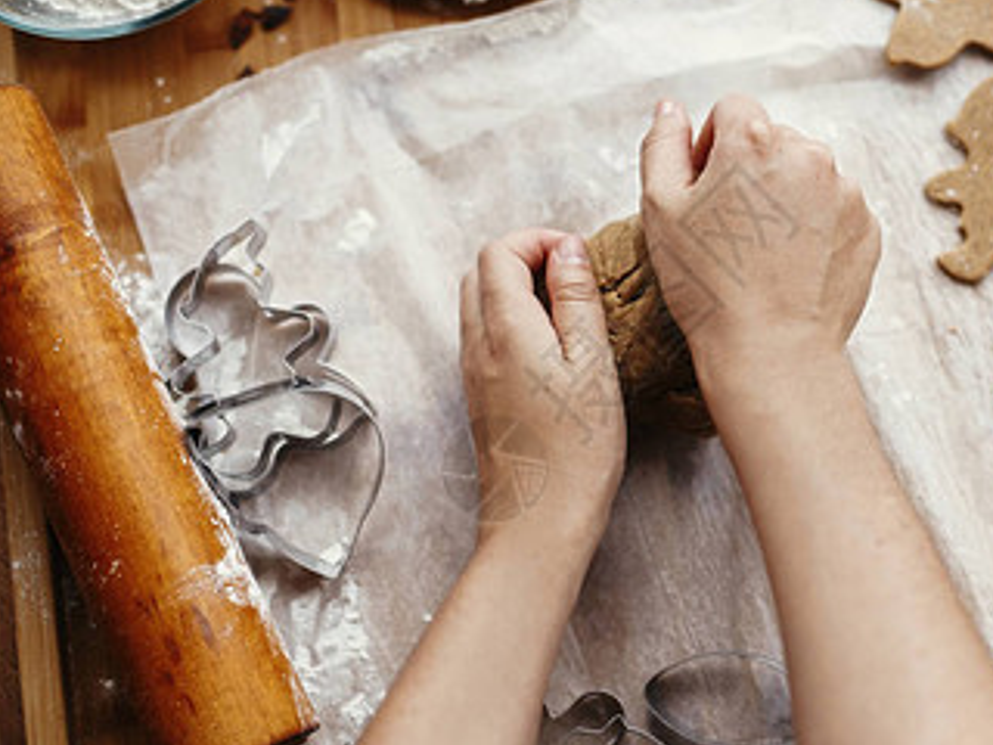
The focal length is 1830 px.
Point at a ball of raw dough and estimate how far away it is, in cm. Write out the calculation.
Pixel: (643, 333)
Edges: (609, 225), (681, 429)
Size in pixels = √((681 - 609)² + (429 - 225)²) = 216 px
Actual size ≈ 8.3 cm
Depth = focal length · actual size / size in pixels = 1830 · 8.3 / 216 = 70.3 cm
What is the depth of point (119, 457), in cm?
65.9
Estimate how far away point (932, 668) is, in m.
0.616
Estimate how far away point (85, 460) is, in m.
0.657
